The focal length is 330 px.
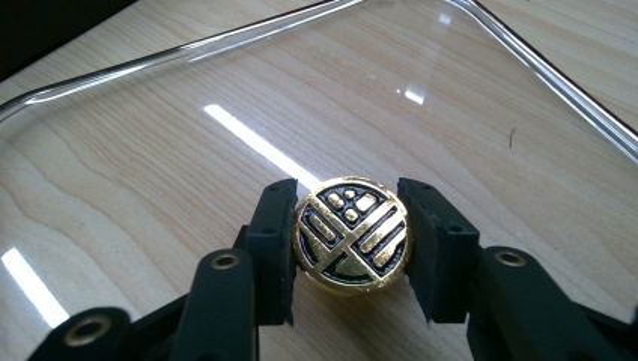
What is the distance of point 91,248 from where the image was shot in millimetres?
120

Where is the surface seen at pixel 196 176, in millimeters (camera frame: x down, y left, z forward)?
(-1, 50, 134)

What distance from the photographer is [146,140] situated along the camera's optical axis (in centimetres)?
14.3

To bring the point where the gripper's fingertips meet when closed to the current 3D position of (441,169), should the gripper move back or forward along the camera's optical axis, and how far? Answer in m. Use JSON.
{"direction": "forward", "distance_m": 0.020}

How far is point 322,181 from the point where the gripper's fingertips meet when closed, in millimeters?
21

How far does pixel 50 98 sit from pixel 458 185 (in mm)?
191

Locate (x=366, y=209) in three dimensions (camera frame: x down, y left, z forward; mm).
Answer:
(7, -11, 74)

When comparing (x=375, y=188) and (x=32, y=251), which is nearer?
(x=375, y=188)

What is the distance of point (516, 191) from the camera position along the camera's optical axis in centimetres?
12.6

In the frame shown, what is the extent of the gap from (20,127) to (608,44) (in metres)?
0.285

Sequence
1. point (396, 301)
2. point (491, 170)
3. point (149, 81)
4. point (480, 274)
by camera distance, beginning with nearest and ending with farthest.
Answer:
point (480, 274), point (396, 301), point (491, 170), point (149, 81)

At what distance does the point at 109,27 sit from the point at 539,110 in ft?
0.734

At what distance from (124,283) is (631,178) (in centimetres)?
19.5

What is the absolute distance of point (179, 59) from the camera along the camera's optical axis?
0.546 feet

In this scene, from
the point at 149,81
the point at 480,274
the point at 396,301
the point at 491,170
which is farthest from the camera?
the point at 149,81

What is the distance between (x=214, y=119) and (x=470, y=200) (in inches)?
4.45

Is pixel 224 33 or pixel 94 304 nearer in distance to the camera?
pixel 94 304

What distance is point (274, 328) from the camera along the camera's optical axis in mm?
106

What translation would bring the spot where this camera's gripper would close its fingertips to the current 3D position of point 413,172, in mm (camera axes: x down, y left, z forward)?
(-10, -29, 20)

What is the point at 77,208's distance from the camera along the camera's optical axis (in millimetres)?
128

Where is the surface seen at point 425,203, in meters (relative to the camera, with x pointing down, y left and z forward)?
(0.006, -0.025, 0.078)

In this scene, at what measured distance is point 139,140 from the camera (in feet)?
0.469

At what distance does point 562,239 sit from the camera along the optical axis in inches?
4.61

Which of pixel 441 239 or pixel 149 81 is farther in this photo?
pixel 149 81

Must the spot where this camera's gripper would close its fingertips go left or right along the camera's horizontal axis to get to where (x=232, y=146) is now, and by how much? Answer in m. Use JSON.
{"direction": "left", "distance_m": 0.046}

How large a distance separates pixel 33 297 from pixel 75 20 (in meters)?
0.140

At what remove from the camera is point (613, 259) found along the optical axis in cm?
11.3
